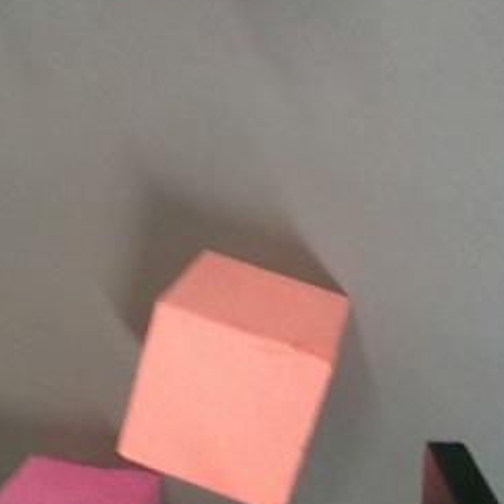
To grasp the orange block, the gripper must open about 6.1 cm.
